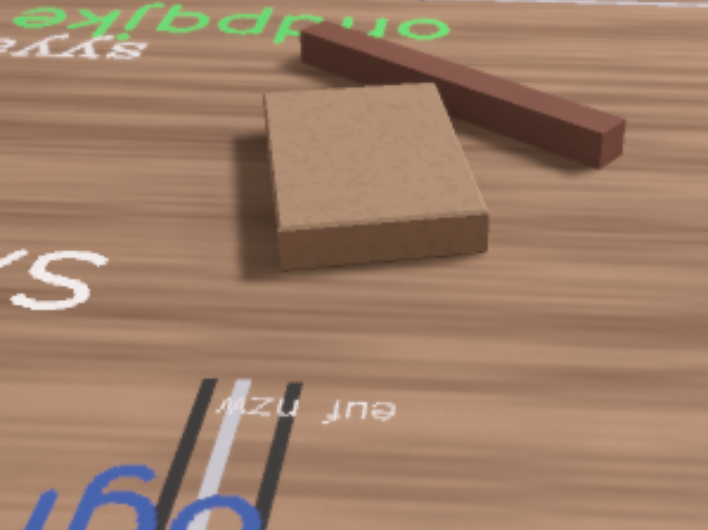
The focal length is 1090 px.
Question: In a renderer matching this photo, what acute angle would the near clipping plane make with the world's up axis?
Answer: About 33 degrees.

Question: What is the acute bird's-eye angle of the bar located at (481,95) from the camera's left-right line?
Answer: About 43 degrees.

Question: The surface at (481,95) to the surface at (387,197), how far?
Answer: About 6.5 centimeters.

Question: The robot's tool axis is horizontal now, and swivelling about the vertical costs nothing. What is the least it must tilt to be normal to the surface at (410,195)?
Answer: About 90 degrees.

